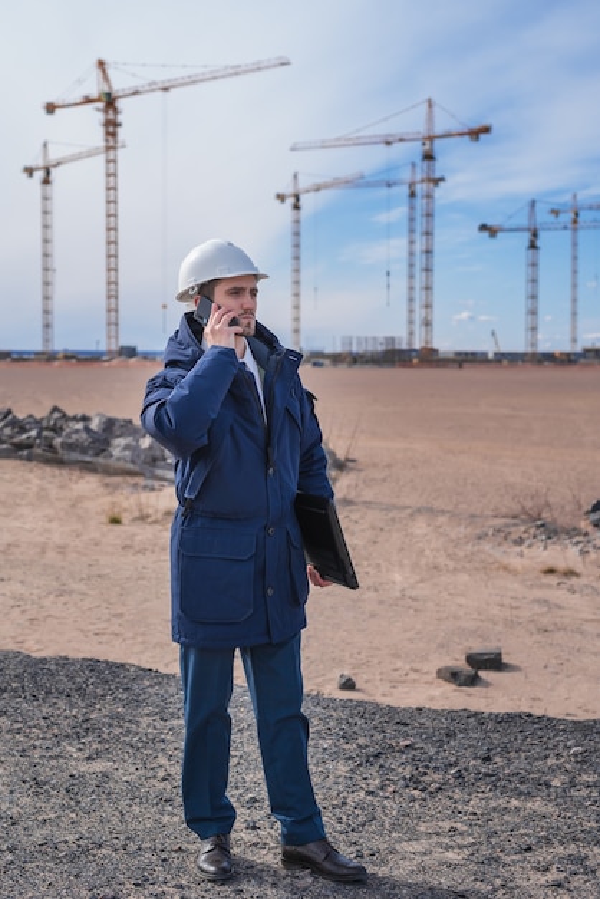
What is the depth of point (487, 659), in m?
7.074
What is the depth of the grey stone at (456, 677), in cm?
669.1
